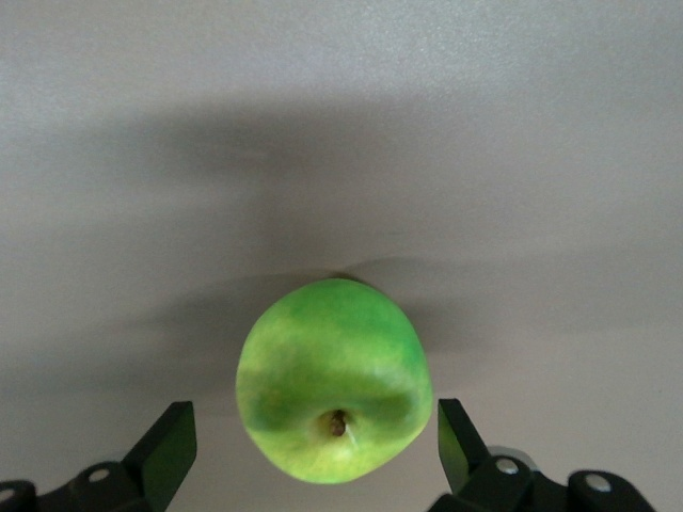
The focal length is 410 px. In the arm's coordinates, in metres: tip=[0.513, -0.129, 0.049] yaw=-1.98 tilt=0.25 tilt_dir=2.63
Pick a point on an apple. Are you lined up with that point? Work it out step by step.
Apple: pixel (335, 380)
Going straight down, the gripper lands at: (316, 407)
Error right in the picture ≈ 0.008 m
Error up in the picture ≈ 0.019 m
Picture right, in the arm's axes = (cos(yaw), sin(yaw)) = (cos(-1.98), sin(-1.98)) = (-0.398, -0.917)
Picture up, in the arm's axes = (-sin(yaw), cos(yaw)) = (0.917, -0.398)
Move = error right * picture right + error up * picture up = 0.008 * (-0.398, -0.917) + 0.019 * (0.917, -0.398) = (0.014, -0.015) m
Goal = tip + move = (0.513, -0.129) + (0.014, -0.015) = (0.527, -0.144) m
Distance to move = sqrt(0.014^2 + (-0.015)^2) = 0.021 m
Lined up (within 0.02 m)? 0.021 >= 0.02, so no
